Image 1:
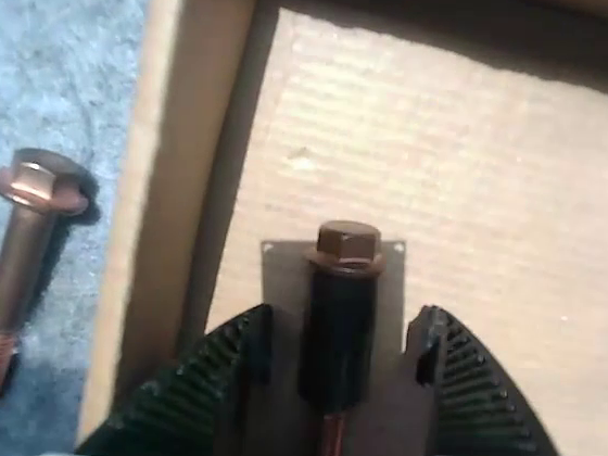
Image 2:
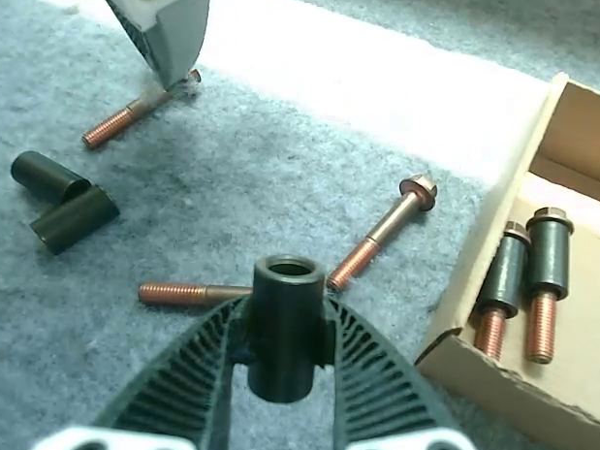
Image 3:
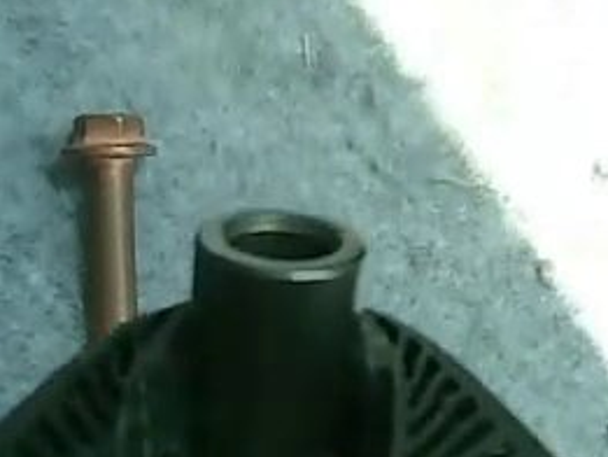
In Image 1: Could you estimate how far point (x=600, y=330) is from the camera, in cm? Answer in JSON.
{"value_cm": 13.6}
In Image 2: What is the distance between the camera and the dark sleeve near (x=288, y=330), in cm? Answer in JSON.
{"value_cm": 11.2}
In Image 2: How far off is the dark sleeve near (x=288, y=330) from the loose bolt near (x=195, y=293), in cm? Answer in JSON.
{"value_cm": 8.8}
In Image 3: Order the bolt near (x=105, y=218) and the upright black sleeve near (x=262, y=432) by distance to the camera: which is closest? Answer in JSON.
{"value": "upright black sleeve"}
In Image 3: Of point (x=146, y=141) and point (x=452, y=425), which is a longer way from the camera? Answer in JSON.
{"value": "point (x=146, y=141)"}
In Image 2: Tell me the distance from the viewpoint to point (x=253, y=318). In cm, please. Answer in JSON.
{"value_cm": 11.6}
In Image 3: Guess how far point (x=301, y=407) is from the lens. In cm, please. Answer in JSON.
{"value_cm": 11.8}
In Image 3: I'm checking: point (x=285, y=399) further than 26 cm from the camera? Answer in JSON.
{"value": false}
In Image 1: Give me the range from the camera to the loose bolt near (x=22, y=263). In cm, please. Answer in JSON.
{"value_cm": 12.2}
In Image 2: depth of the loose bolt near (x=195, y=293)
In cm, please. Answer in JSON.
{"value_cm": 19.0}
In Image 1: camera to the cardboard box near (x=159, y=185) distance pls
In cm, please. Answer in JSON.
{"value_cm": 8.1}
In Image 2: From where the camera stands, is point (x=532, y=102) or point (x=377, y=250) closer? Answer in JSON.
{"value": "point (x=377, y=250)"}
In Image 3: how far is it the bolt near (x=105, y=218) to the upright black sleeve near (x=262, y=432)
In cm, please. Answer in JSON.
{"value_cm": 12.2}
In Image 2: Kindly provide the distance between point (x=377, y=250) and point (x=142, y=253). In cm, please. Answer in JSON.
{"value_cm": 11.1}
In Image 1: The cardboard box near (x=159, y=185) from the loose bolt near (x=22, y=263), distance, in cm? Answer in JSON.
{"value_cm": 6.3}
